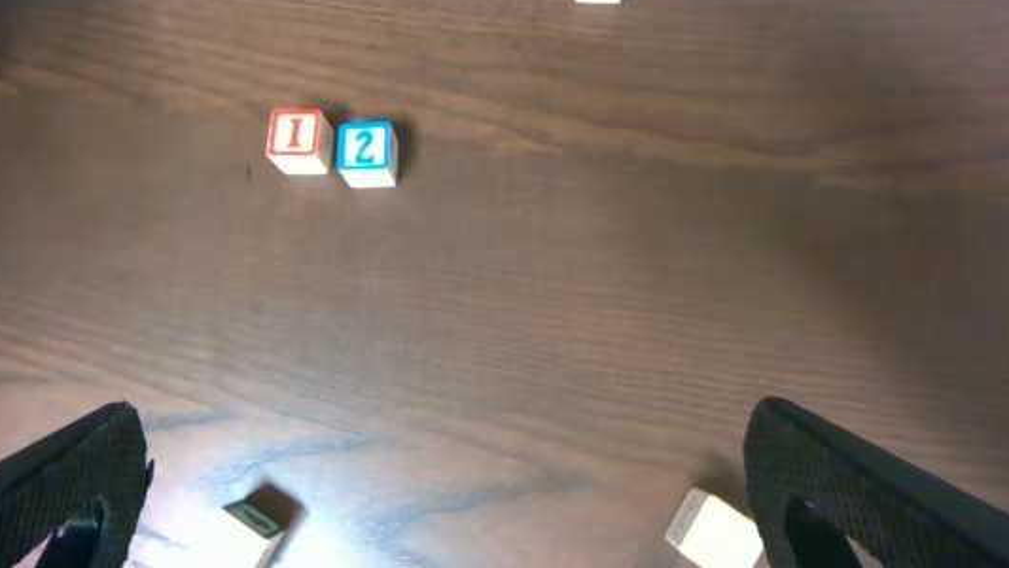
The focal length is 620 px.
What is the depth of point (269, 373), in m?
0.35
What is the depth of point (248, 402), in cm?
34.9
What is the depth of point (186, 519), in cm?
33.5
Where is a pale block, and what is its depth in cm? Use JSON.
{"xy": [368, 148], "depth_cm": 35.1}
